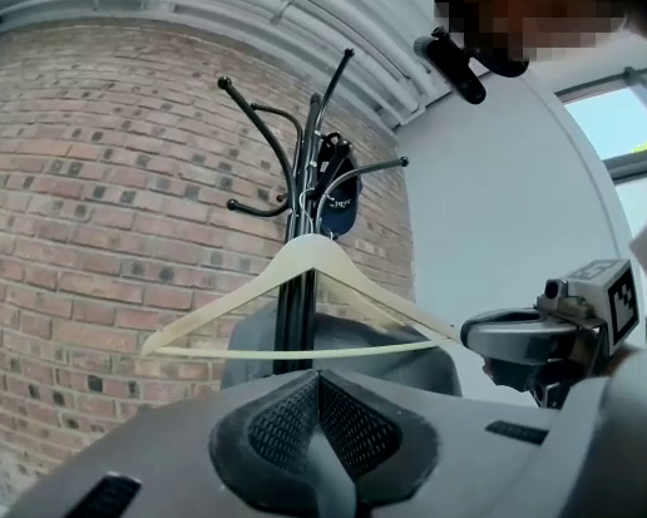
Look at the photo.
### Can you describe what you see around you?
A pale clothes hanger is held up in front of a black coat stand with curved arms, and a dark cap hangs on the stand. Behind it are a brick wall on the left and a plain pale wall on the right, with a window at the far right. Part of a person with a blurred face shows at the top right, and another gripper-like device with a black-and-white marker is at the right.

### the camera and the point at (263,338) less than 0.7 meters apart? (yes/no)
Yes

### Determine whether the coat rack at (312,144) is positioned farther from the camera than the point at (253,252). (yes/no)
No

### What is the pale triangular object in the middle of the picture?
A clothes hanger

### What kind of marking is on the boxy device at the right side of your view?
A black-and-white square marker pattern

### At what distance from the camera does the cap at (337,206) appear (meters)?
Approximately 0.510 meters

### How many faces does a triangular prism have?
A triangular prism has five faces.

